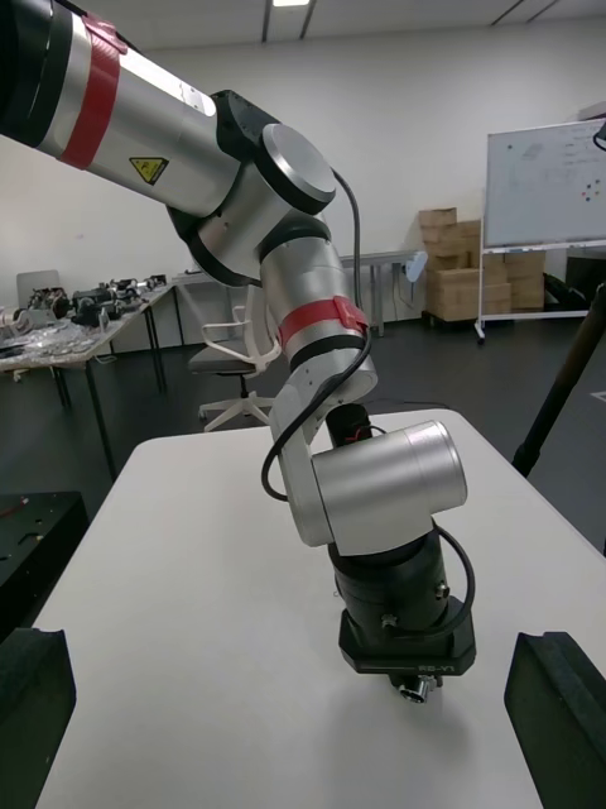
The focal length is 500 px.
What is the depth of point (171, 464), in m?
0.984
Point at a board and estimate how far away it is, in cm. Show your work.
Pixel: (554, 186)
Edge pixels: (542, 128), (546, 245)
Size in pixels = sqrt((546 - 542)^2 + (245 - 128)^2) = 117 px
True size: about 86.8 cm
Distance = focal length * true size / size in pixels = 500 * 86.8 / 117 = 370.9 cm
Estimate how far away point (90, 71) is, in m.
0.325
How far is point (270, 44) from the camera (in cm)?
426.0
